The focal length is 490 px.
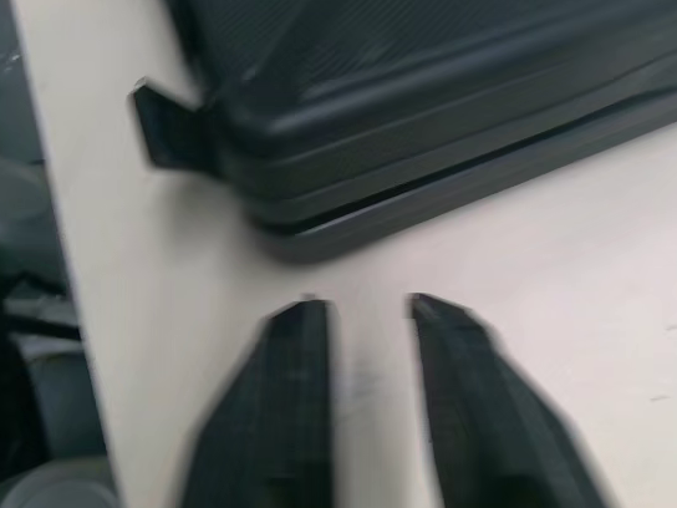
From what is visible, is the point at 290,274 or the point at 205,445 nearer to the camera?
the point at 205,445

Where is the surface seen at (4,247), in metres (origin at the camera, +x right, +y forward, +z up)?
(-0.231, 0.333, 0.005)

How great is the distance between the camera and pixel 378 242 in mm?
135

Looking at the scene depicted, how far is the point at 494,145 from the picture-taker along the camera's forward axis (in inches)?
4.99

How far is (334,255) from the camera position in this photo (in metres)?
0.130

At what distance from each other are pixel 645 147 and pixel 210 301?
132 mm

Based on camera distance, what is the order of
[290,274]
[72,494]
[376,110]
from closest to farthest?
1. [376,110]
2. [290,274]
3. [72,494]

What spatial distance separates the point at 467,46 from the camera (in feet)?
0.354

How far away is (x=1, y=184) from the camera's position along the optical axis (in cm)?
34.7

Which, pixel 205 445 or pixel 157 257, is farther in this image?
pixel 157 257

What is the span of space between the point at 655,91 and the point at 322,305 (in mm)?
117

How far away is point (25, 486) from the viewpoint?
240 millimetres

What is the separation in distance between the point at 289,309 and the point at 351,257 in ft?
0.158

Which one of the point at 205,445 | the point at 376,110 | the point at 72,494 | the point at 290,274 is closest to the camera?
the point at 205,445

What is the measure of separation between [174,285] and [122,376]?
1.07 inches

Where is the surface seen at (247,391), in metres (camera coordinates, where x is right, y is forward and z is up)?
(-0.013, 0.067, -0.019)

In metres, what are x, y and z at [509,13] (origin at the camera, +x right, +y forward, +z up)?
(0.039, 0.112, 0.055)

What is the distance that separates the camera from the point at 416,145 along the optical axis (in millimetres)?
123

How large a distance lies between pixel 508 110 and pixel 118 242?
11.6cm

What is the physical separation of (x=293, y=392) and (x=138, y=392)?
0.235 feet

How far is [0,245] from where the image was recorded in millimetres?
332

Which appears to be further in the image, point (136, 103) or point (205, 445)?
point (136, 103)

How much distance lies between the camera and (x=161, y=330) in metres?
0.127
